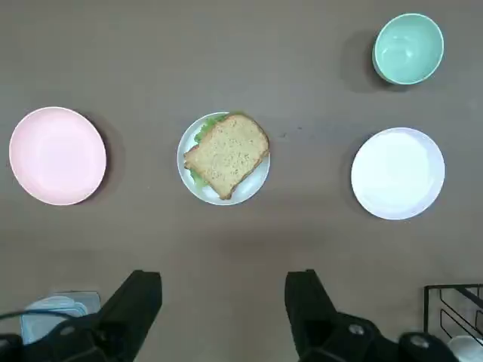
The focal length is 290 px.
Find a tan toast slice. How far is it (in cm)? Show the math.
Position in the image: (234, 147)
Edge pixels: (204, 179), (254, 121)
Span in pixels = √((254 − 204)² + (179 − 121)²) = 77 px
Actual span ≈ 13.9 cm
Depth = focal length × actual span ÷ span in pixels = 290 × 13.9 ÷ 77 = 52.4 cm
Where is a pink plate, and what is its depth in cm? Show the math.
Position in the image: (57, 150)
Edge pixels: (57, 107), (57, 204)
Span in pixels = 204 − 107 = 97 px
Actual span ≈ 19.8 cm
Depth = focal length × actual span ÷ span in pixels = 290 × 19.8 ÷ 97 = 59.2 cm
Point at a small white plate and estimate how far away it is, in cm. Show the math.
Position in the image: (398, 166)
Edge pixels: (361, 204), (434, 143)
Span in pixels = √((434 − 361)² + (204 − 143)²) = 95 px
Actual span ≈ 18.2 cm
Depth = focal length × actual span ÷ span in pixels = 290 × 18.2 ÷ 95 = 55.6 cm
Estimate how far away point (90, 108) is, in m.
0.595
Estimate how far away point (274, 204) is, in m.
0.609
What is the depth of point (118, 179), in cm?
61.3
